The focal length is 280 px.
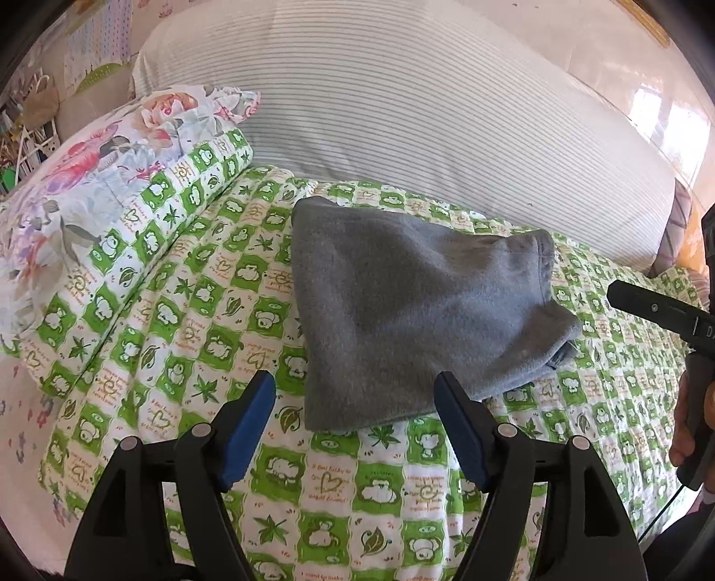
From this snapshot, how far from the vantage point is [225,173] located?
1.174ft

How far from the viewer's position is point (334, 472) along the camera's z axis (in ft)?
0.595

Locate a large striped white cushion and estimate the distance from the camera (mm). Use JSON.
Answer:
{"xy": [425, 111], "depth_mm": 373}

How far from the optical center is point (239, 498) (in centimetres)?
15.4

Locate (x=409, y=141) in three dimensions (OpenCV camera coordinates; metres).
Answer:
(0.096, -0.278, 0.418)

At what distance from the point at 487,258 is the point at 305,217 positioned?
0.643 ft

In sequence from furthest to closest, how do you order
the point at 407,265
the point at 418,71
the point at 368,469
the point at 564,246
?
the point at 564,246, the point at 418,71, the point at 407,265, the point at 368,469

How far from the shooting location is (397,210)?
381mm

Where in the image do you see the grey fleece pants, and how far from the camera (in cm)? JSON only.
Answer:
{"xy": [402, 313], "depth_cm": 22.9}

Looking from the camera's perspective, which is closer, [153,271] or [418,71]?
[153,271]

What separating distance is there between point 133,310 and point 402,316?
278 millimetres

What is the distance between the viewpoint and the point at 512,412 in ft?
0.748

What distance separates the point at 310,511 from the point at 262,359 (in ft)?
0.456

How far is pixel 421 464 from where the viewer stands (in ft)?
0.636

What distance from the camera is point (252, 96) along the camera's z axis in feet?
1.046

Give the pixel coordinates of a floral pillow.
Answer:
(90,178)

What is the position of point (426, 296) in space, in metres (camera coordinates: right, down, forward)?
(0.061, -0.004, 0.229)

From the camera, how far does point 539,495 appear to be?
0.524 ft

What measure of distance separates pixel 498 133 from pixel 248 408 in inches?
20.97
